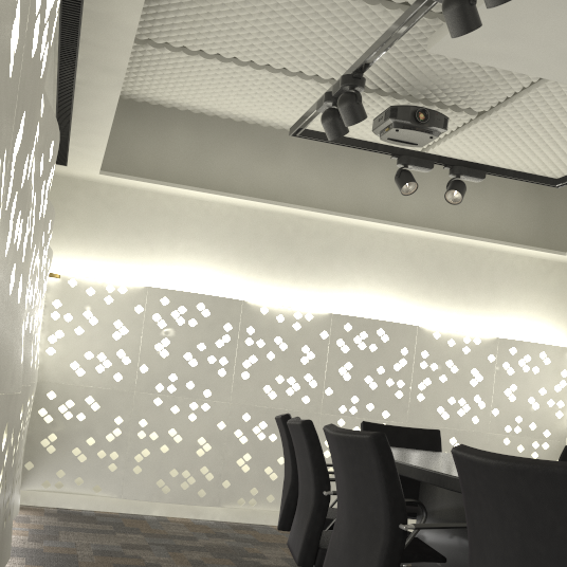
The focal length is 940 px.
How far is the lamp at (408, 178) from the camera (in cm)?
460.7
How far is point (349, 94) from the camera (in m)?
3.558
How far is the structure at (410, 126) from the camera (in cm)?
495.7
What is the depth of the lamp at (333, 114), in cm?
383.6
